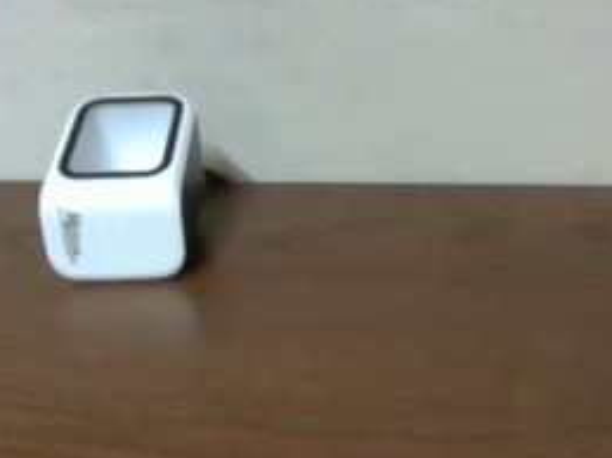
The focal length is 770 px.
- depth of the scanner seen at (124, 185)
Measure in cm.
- 48.0 centimeters
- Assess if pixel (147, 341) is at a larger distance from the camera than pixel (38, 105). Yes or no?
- No
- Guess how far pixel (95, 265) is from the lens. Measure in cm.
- 49.6 centimeters
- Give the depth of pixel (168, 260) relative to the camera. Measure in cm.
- 49.0 centimeters
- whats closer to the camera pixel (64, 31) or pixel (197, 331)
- Pixel (197, 331)
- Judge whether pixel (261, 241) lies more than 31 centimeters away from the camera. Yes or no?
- Yes
